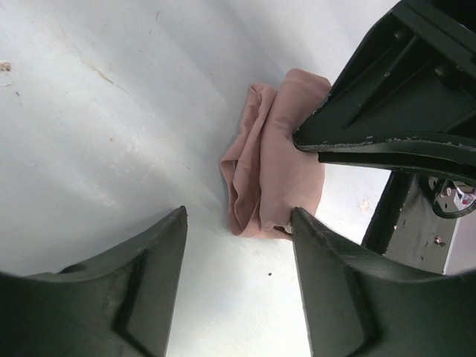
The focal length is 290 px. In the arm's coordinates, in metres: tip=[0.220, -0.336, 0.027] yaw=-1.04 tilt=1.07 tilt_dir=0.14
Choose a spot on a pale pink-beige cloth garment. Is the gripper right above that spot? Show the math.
Pale pink-beige cloth garment: at (271, 178)
Where the gripper would land: (215, 213)
Error right in the image ≈ 0.023 m
Error up in the image ≈ 0.020 m
Image right, in the arm's axes = (cos(yaw), sin(yaw)) = (cos(-1.04), sin(-1.04)) = (0.506, -0.862)
Image up, in the arm's axes = (-sin(yaw), cos(yaw)) = (0.862, 0.506)
Move = error right × image right + error up × image up = 0.023 × (0.506, -0.862) + 0.020 × (0.862, 0.506) = (0.029, -0.010) m
Target = tip + move = (0.220, -0.336) + (0.029, -0.010) = (0.249, -0.346) m
Distance to move = √(0.029² + (-0.010)²) = 0.031 m
Lined up (within 0.02 m)? 0.031 ≥ 0.02, so no
